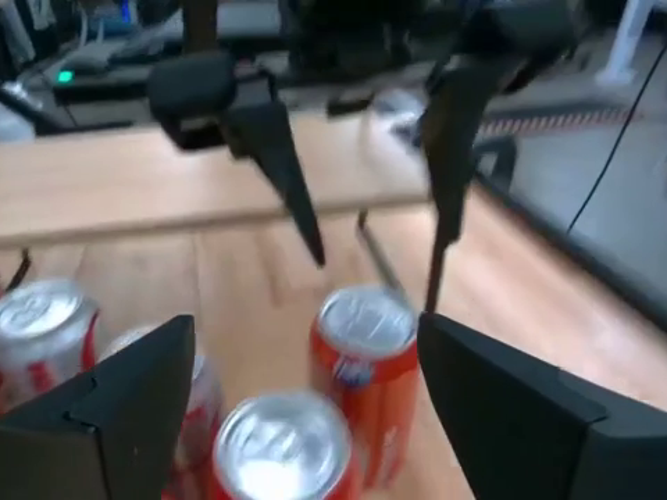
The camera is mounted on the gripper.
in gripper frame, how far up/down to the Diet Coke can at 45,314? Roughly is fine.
Down 7 cm.
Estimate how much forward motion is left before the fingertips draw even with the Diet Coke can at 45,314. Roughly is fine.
Approximately 14 cm.
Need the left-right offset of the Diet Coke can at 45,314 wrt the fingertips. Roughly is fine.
Left 14 cm.
